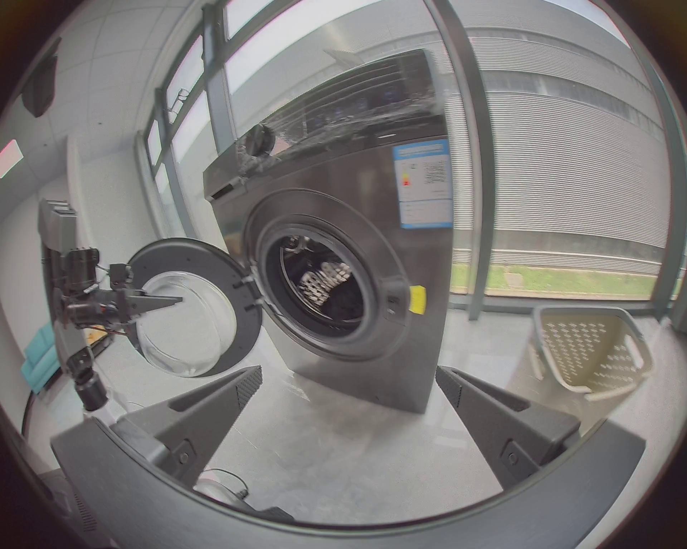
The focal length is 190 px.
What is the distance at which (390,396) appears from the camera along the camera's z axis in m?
0.49

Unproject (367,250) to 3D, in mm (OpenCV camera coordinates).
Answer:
(38, -39, 301)

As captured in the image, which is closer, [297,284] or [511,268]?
[297,284]

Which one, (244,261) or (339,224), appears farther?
(244,261)

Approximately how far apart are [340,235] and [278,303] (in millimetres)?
314

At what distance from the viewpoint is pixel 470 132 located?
1.617 feet

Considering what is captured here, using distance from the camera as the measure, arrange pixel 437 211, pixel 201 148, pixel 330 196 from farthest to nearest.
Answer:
pixel 201 148 > pixel 330 196 > pixel 437 211

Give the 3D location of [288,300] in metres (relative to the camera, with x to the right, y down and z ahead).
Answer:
(-0.166, 0.078, 0.541)

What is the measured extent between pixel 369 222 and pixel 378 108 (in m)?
0.16

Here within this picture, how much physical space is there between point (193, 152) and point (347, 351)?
2.33m

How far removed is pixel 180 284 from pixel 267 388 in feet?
1.87

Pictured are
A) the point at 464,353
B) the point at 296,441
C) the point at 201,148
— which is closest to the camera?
the point at 296,441

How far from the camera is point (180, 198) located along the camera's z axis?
1.76m

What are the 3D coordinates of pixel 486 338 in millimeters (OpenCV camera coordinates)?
(633, 286, 675)

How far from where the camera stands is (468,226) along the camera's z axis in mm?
708

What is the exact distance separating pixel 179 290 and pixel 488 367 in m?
1.05

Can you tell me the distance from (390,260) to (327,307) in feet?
1.10

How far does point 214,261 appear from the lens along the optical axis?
0.42 metres

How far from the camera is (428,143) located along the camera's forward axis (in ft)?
0.59

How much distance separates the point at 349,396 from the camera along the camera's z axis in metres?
0.61

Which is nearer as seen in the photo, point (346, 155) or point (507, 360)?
point (346, 155)

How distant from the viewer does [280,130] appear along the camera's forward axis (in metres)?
0.25

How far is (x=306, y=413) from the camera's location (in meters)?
0.57
